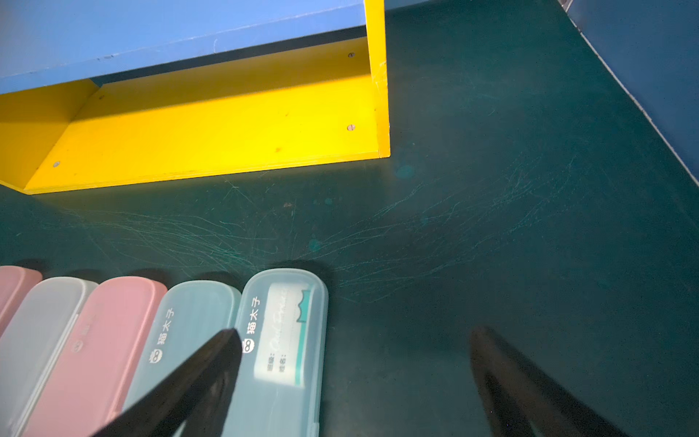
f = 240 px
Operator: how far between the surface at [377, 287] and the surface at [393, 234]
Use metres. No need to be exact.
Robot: 0.05 m.
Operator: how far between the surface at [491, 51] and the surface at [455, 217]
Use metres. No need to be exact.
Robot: 0.24 m.
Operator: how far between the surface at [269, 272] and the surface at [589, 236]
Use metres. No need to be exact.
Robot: 0.28 m.
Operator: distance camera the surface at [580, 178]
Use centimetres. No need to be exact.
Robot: 23 cm.
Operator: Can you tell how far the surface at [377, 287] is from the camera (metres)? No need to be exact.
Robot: 0.22 m.
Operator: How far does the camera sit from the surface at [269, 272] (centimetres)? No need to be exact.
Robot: 22 cm.
